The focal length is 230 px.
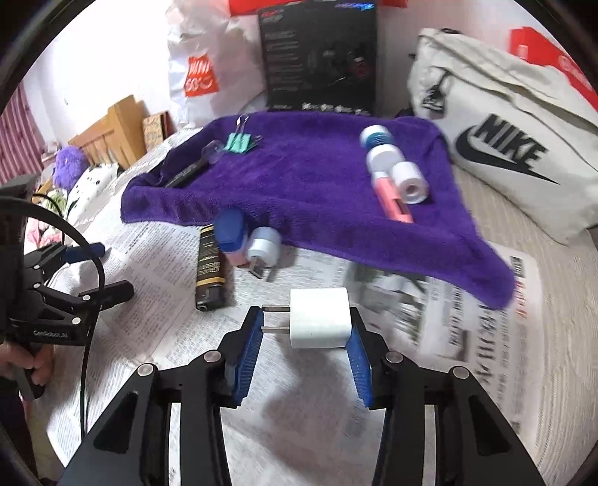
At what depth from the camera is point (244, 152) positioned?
0.905ft

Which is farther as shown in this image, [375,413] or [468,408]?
[375,413]

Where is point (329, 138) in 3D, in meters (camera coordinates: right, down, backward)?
(0.035, -0.157, -0.281)

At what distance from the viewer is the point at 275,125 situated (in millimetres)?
298

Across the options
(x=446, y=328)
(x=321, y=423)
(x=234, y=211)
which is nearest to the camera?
(x=321, y=423)

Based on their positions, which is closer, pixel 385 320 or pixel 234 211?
pixel 385 320

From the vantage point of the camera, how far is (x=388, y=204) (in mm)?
177

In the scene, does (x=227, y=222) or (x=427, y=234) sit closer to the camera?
(x=427, y=234)

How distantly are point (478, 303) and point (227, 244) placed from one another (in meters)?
0.182

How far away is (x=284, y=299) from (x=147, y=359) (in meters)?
0.109

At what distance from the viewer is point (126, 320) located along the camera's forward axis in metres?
0.139

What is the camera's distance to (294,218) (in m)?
0.152

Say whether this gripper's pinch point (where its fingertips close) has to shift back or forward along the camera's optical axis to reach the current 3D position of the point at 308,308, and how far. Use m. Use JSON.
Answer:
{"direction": "back", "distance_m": 0.022}

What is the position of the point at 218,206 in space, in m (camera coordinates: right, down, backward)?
(-0.066, -0.037, -0.168)

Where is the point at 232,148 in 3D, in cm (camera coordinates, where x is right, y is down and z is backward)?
(-9.9, -14.7, -28.4)

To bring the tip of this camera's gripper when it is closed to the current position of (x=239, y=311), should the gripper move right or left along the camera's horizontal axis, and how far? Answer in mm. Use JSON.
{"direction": "left", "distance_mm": 44}

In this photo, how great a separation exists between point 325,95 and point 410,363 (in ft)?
1.366

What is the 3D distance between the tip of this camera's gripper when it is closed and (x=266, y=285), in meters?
0.041

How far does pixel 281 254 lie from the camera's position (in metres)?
0.173

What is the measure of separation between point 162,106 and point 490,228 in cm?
96.5

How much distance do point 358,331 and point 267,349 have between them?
0.062m

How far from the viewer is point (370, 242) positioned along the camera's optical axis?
0.471 feet

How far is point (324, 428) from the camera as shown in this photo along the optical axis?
9.4 centimetres

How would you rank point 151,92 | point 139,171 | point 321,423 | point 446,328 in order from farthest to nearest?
point 151,92 → point 139,171 → point 446,328 → point 321,423

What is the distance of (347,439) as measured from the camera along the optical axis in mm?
89

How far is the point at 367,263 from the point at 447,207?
3.21 inches

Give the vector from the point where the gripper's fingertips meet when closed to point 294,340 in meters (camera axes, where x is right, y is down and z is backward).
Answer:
(-0.006, 0.004, 0.025)
